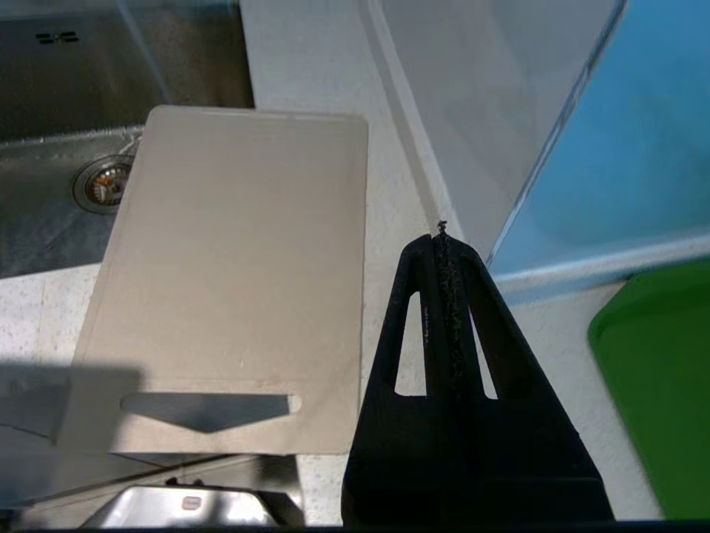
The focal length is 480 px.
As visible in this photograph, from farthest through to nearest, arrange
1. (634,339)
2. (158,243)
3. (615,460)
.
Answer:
(158,243), (634,339), (615,460)

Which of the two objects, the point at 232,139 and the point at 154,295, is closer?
the point at 154,295

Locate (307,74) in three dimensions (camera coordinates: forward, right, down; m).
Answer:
(0.605, -0.058, -0.241)

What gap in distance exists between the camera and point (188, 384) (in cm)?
42.8

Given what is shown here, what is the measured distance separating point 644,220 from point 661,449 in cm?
19.7

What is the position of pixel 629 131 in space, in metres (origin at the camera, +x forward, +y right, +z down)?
(0.271, 0.163, -0.081)

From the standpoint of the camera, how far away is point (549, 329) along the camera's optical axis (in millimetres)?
443

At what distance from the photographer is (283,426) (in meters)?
0.409

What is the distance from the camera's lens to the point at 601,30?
0.209 m

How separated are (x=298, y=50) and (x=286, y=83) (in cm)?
5.9

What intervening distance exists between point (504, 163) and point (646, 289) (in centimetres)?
22.5

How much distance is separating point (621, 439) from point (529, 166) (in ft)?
0.861

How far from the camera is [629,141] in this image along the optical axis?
280mm

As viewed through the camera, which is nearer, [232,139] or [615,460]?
[615,460]

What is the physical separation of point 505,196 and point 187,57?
2.008 feet

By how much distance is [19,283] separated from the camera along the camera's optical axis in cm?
48.0

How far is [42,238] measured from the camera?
74.5 centimetres

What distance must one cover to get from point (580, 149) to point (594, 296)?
0.230m

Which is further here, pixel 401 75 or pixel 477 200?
pixel 401 75

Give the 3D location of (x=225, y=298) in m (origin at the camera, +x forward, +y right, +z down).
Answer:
(0.465, -0.121, 0.031)

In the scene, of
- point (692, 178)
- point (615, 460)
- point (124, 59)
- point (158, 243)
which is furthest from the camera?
point (124, 59)

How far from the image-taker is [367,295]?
0.464 meters

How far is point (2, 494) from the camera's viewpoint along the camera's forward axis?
1.027m
